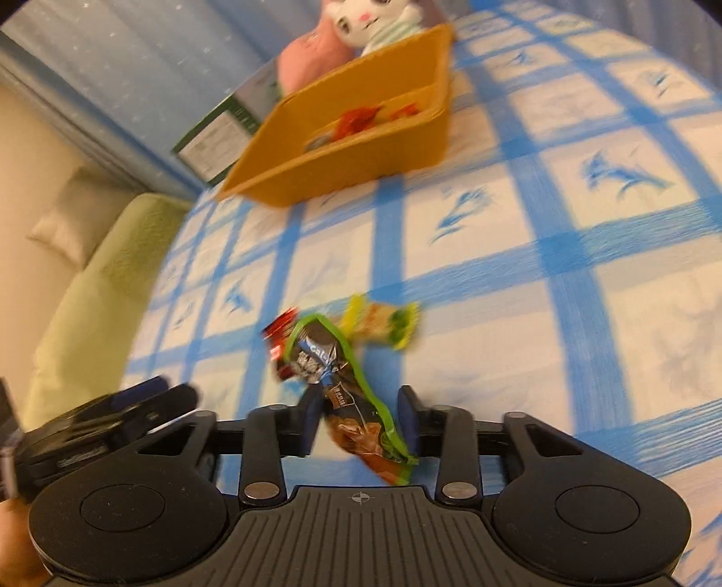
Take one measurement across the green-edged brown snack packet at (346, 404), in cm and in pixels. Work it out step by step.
True size ≈ 2.2 cm
Endpoints: (325, 418), (371, 390)
Size in the image = sqrt((371 - 325)^2 + (418 - 390)^2) = 54 px
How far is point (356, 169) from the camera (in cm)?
28.3
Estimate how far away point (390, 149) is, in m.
0.246
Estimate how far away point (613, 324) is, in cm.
13.2
